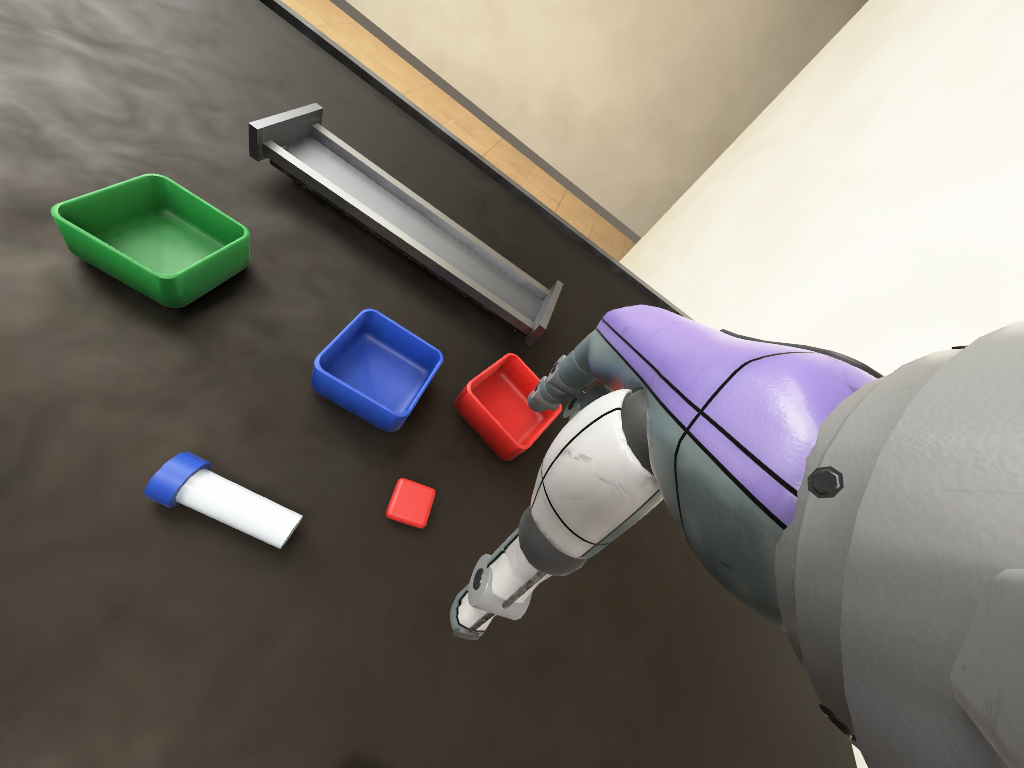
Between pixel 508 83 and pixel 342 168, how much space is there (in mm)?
2999

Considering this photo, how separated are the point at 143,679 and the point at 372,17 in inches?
148.30

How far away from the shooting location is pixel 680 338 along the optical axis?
0.089 meters

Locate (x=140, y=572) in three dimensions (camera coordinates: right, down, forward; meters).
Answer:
(-0.190, 0.096, 0.190)

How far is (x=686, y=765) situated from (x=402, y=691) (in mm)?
229

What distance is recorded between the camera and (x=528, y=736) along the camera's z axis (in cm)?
23.8

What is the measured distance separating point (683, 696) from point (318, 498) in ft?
1.077

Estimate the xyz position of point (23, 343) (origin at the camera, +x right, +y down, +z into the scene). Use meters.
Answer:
(-0.278, -0.023, 0.212)

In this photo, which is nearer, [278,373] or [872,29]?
[278,373]

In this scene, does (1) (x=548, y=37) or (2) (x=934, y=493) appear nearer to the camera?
(2) (x=934, y=493)

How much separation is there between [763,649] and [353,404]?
0.457 m

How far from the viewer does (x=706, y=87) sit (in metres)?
2.385

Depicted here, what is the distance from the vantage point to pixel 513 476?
1.079 ft

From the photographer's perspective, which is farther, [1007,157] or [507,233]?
[1007,157]

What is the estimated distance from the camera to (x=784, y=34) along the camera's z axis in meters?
2.136

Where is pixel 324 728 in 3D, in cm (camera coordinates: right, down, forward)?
(-9.8, 18.1, 19.5)

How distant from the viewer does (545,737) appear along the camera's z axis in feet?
0.794

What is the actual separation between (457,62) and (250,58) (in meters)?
2.954

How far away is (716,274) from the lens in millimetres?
1333

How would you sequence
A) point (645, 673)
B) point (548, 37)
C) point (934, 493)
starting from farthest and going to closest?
point (548, 37)
point (645, 673)
point (934, 493)

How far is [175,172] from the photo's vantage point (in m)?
0.313

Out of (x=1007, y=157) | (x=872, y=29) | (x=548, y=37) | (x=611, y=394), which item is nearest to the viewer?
(x=611, y=394)

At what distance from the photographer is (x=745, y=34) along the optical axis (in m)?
2.179
